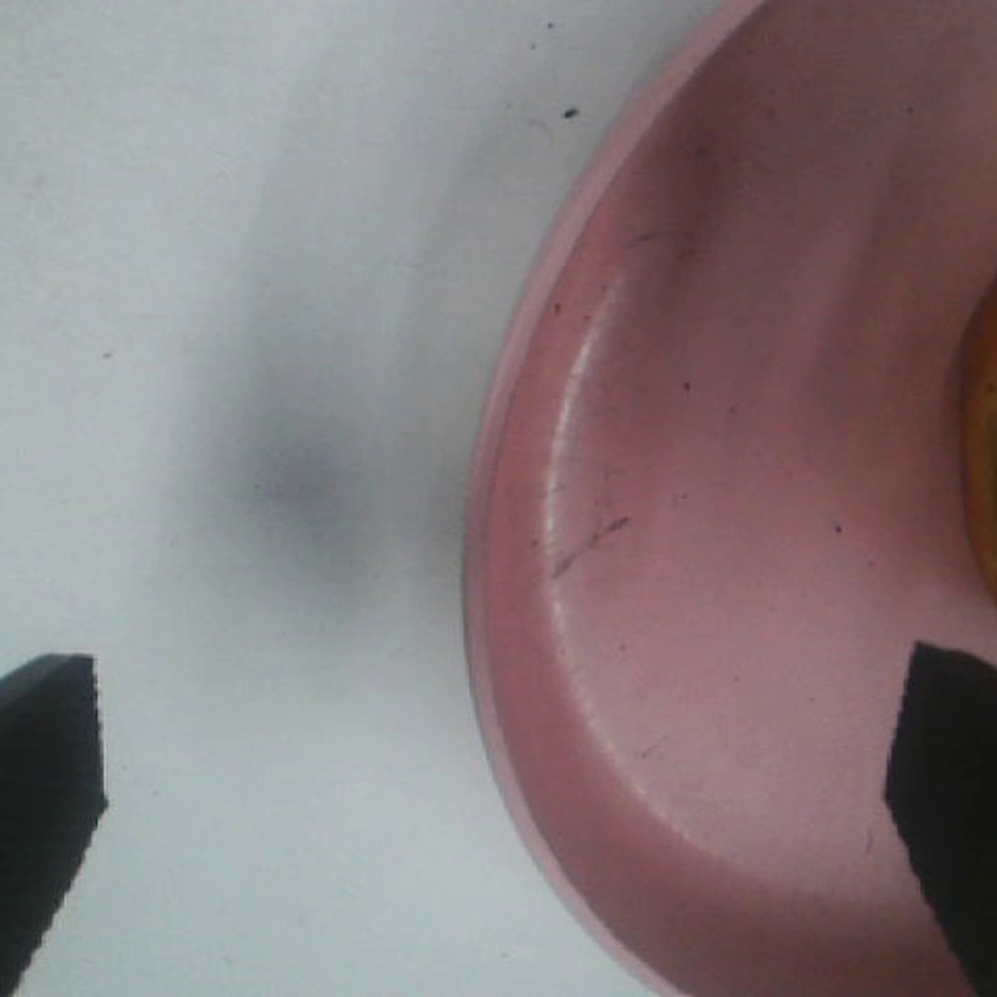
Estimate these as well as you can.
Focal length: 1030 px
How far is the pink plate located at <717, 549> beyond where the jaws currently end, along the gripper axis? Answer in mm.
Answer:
about 63 millimetres
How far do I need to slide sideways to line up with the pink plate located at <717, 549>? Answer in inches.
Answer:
1.6 inches right
